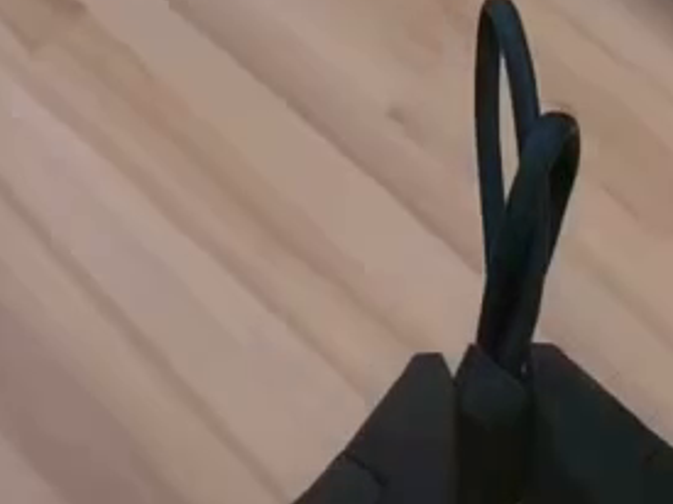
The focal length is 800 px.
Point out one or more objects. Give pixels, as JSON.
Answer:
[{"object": "black USB cable", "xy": [512, 214]}]

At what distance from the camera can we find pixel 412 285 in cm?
27.0

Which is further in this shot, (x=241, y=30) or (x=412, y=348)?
(x=241, y=30)

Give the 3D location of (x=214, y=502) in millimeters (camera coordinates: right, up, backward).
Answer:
(-38, -79, -256)

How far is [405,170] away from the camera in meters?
0.282

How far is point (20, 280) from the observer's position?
281 millimetres

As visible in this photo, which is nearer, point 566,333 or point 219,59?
point 566,333

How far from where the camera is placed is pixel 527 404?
0.282ft

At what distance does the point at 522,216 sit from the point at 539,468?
0.109 feet

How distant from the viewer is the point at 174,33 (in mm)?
304

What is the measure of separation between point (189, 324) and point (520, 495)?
198 millimetres

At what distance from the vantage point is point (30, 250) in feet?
0.932

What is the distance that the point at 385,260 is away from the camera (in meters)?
0.273

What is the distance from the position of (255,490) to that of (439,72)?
159mm

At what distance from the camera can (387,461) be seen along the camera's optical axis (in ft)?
0.237

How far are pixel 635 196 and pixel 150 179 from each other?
171 mm

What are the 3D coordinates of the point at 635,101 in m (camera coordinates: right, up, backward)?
(0.109, 0.055, -0.282)
